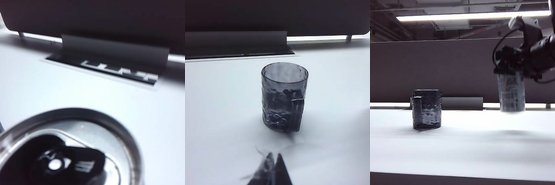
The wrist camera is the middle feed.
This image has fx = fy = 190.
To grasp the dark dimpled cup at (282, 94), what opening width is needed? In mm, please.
around 70 millimeters
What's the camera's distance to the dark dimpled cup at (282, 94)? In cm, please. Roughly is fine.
around 29 centimeters
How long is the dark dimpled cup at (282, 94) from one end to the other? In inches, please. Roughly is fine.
around 5 inches
